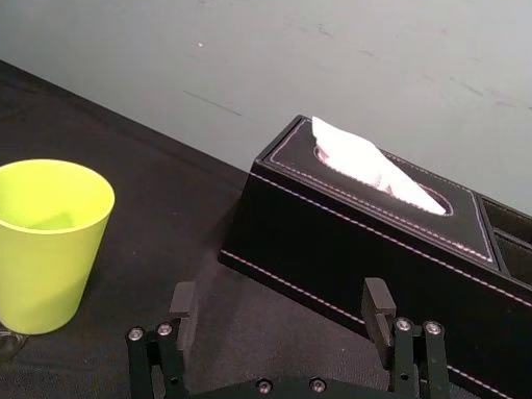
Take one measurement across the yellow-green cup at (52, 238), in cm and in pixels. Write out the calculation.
Physical span ≈ 9.4 cm
Edge pixels: (39, 160), (66, 322)
Apparent span = √((66 − 39)² + (322 − 160)²) = 164 px
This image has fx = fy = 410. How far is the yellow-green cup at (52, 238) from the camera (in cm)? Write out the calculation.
Distance = focal length × physical span / apparent span = 410 × 9.4 / 164 = 23.5 cm
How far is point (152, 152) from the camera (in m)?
0.431
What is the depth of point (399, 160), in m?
0.361
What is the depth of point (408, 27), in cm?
57.9
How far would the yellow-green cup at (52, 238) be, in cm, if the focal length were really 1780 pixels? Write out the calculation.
Distance = focal length × physical span / apparent span = 1780 × 9.4 / 164 = 102.0 cm
